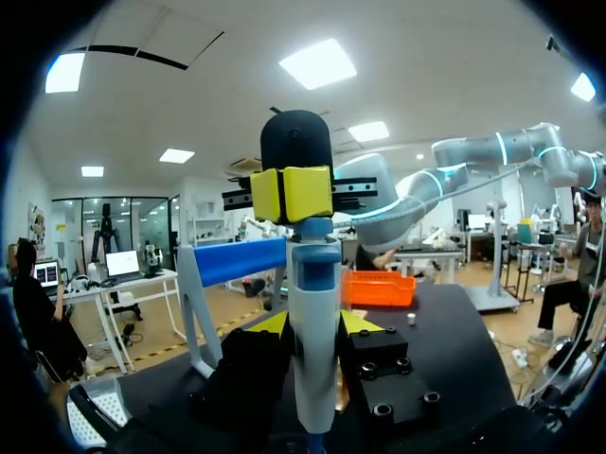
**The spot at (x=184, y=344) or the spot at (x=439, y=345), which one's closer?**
the spot at (x=439, y=345)

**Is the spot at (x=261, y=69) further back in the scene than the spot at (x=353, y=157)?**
no

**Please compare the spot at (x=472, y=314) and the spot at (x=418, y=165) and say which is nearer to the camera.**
the spot at (x=472, y=314)

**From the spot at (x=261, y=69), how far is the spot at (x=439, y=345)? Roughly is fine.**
2.3 m

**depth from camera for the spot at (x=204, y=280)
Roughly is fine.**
0.3 m

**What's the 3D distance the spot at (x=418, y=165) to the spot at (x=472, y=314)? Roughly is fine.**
5.1 m

